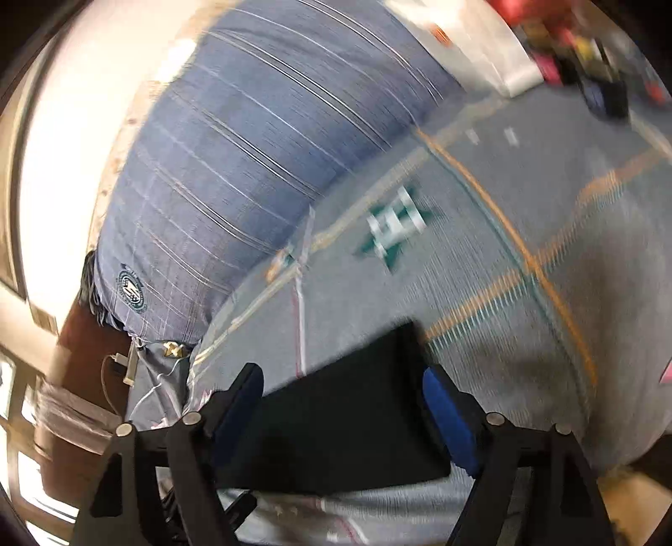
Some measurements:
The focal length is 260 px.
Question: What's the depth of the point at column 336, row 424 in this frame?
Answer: 19.2 centimeters

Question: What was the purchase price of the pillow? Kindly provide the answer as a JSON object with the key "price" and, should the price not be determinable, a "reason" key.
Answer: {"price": null, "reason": "The purchase price of the pillow cannot be determined from the photo."}

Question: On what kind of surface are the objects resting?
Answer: They are resting on a bed with a grayish-blue patterned cover.

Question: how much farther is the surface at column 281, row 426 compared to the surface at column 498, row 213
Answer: 6.6 centimeters

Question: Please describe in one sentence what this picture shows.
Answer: A wide-angle view shows a gripper's dark fingers over a folded black cloth on a bed, with a large blue striped pillow behind it and assorted items near the upper right edge.

